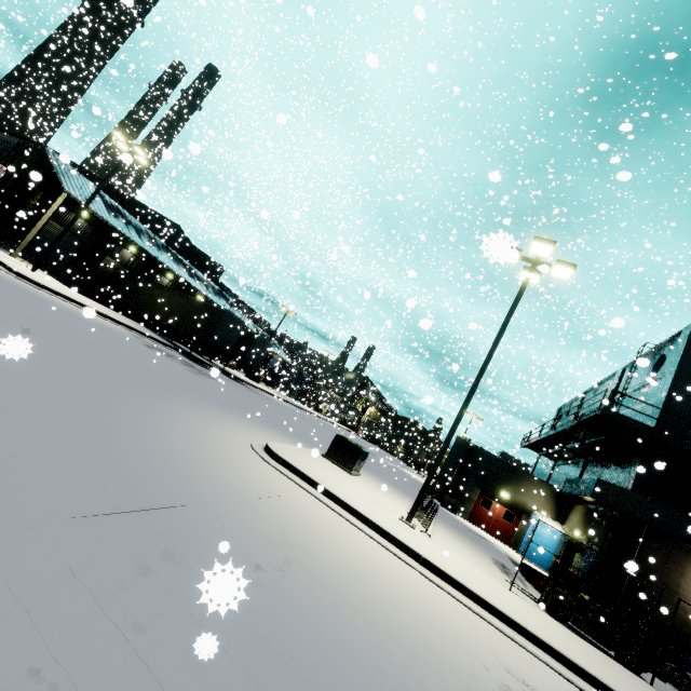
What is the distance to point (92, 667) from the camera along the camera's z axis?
211 centimetres

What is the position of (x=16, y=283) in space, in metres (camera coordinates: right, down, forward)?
(-14.12, -2.67, 14.84)

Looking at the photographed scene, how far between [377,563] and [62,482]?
214 inches

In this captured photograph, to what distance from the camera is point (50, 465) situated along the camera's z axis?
3.82 m

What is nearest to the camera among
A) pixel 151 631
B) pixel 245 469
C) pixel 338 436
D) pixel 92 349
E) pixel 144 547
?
pixel 151 631

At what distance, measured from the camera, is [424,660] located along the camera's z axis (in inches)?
169

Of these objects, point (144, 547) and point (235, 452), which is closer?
point (144, 547)

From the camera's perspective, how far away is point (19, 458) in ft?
12.0

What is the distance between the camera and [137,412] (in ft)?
23.9

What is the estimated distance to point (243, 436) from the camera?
10766mm

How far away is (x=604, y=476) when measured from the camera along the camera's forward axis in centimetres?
2022

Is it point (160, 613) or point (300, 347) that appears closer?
point (160, 613)

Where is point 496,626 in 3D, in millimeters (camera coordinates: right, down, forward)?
(2985, 5574, 6848)

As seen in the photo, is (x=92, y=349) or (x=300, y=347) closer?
(x=92, y=349)

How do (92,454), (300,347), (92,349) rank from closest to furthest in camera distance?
1. (92,454)
2. (92,349)
3. (300,347)

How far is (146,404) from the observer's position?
823 cm

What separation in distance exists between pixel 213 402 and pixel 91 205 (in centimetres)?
2090

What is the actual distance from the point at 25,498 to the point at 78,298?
21779 mm

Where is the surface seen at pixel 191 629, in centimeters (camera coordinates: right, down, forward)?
(-124, 230, 279)

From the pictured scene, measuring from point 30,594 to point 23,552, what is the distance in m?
0.40

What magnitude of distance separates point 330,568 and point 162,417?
16.8ft

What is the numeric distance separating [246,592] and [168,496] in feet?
5.78

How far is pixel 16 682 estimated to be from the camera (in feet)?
6.07
